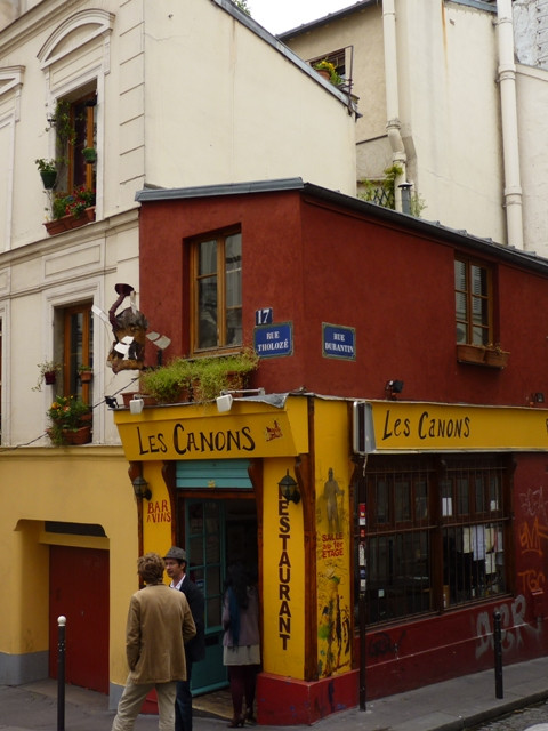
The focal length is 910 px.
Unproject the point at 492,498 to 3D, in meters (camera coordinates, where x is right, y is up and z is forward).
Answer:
(3.05, -1.85, 12.68)

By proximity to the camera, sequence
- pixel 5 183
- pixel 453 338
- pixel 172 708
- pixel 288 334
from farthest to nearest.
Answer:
pixel 5 183
pixel 453 338
pixel 288 334
pixel 172 708

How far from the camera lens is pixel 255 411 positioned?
9.62 metres

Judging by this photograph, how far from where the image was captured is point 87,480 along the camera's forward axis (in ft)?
40.3

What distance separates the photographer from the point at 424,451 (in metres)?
11.1

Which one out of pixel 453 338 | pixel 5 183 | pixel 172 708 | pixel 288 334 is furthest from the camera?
pixel 5 183

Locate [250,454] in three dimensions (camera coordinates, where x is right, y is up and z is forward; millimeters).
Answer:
(-252, -951, 9781)

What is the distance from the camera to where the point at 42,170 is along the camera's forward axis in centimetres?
1323

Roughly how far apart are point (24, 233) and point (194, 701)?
730cm

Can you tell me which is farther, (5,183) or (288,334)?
(5,183)

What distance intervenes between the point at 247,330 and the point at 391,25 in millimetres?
9764

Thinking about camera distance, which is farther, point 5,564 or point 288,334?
point 5,564

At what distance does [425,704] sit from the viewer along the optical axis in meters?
10.2

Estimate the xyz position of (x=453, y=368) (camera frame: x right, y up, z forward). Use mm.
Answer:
(2357, -37, 11922)

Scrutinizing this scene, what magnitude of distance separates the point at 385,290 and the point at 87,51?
5738 mm

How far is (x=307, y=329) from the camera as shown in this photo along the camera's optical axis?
31.9 ft

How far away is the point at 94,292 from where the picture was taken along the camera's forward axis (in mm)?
12422

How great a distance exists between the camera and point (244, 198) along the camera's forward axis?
10344 millimetres

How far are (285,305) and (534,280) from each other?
5.36 metres

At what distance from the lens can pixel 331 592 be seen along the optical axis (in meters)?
9.63

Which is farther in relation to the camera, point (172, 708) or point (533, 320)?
point (533, 320)

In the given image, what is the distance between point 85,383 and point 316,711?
5.57 m

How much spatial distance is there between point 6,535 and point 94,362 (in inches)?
129
